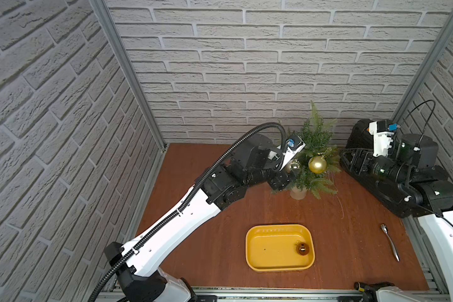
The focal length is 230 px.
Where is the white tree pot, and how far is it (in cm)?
(296, 194), 100.3 cm
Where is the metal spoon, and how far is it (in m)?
(384, 227), 0.921 m
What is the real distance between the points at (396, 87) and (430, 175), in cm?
70.0
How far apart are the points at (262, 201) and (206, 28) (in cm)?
71.0
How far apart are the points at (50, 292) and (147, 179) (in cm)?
58.9
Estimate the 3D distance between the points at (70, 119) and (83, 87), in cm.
12.0
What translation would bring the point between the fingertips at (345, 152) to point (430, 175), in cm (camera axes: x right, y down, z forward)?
10.4, 6.1, -19.3
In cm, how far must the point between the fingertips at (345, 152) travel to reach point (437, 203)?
27.8
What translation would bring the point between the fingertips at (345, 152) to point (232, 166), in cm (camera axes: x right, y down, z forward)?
-30.9, 4.3, -18.7
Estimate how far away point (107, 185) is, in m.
0.83
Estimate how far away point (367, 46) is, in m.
0.88
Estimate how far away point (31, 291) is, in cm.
55.6
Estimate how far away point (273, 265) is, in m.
0.80
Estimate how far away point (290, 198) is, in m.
1.03
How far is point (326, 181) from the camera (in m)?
0.83
